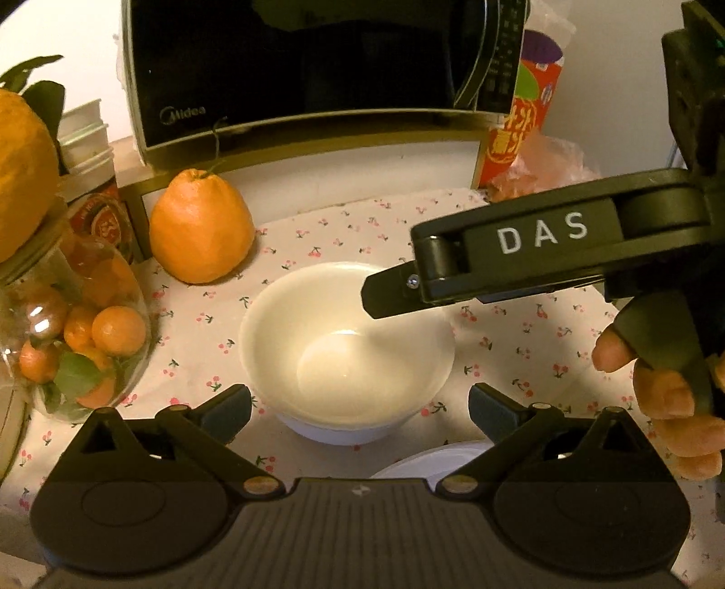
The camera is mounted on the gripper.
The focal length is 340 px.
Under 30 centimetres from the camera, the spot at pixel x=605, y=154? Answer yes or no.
No
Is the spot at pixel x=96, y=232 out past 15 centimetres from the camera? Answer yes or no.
Yes
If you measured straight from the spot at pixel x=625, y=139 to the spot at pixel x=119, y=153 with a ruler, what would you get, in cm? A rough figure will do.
Roughly 96 centimetres
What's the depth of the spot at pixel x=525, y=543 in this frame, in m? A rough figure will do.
Roughly 0.04 metres
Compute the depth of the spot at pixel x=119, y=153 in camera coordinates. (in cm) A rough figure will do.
Roughly 37 centimetres
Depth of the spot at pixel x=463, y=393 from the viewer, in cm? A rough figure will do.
Roughly 22 centimetres
